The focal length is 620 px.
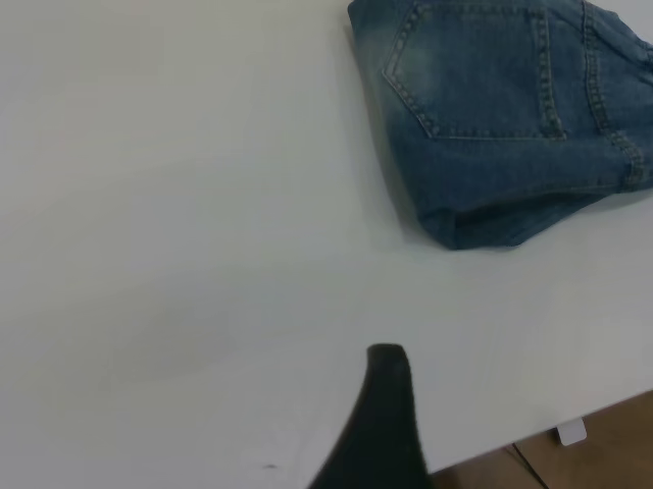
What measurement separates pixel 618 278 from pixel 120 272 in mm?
387

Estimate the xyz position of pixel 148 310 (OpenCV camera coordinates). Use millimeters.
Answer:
(-129, 41, 438)

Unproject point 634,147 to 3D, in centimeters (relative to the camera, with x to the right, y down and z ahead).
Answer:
(23.9, -8.3, 50.1)

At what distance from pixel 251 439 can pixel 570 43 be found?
408mm

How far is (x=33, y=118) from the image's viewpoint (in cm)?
49.1

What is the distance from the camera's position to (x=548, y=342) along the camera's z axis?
18.71 inches

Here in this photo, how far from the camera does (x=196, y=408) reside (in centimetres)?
41.4

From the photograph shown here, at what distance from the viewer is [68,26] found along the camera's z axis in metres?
0.534

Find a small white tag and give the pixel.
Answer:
(571,433)

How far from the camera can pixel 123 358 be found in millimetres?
422

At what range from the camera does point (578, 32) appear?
53.2 cm

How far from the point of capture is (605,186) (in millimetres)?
497

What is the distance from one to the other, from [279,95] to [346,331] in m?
0.218

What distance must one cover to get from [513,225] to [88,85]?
36.0cm

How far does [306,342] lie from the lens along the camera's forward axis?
445 mm
